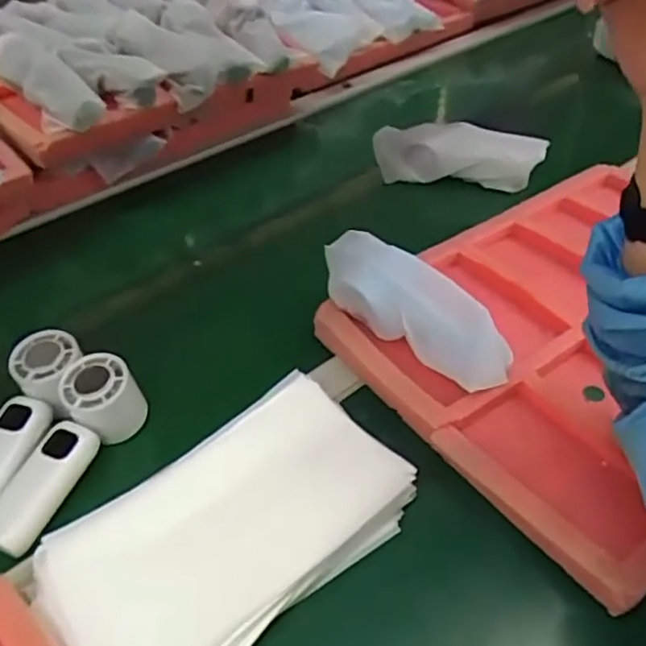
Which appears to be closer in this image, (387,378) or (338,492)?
(338,492)

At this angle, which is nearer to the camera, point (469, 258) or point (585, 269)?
point (585, 269)

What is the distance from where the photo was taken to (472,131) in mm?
753

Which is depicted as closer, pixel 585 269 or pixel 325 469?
pixel 585 269

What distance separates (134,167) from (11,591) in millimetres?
499

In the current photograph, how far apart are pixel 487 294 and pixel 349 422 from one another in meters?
0.206

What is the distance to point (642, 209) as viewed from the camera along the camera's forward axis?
34.5 centimetres

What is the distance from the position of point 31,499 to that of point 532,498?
1.150 ft

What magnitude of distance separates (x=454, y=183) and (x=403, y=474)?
450mm

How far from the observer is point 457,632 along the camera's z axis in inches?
18.32

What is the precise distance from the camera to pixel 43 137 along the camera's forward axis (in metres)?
0.678

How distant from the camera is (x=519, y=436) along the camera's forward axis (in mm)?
483

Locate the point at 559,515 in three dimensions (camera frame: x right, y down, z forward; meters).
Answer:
(0.160, 0.130, 0.426)

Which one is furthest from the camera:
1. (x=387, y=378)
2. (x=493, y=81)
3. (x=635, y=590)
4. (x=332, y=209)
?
(x=493, y=81)

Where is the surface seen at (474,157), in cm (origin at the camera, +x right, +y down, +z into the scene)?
(18.1, -19.7, 74.8)

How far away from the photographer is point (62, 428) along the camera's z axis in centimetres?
47.9

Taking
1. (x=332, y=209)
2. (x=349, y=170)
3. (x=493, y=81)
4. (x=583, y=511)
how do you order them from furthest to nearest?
(x=493, y=81) → (x=349, y=170) → (x=332, y=209) → (x=583, y=511)

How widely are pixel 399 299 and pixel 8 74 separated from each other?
1.759 feet

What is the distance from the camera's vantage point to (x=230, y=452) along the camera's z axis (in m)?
0.440

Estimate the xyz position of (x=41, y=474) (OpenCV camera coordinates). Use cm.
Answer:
(-20.4, 10.9, 45.5)

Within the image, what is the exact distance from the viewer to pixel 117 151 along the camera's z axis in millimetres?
760

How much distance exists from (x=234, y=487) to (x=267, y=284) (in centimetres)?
27.4

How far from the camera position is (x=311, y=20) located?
93.7cm
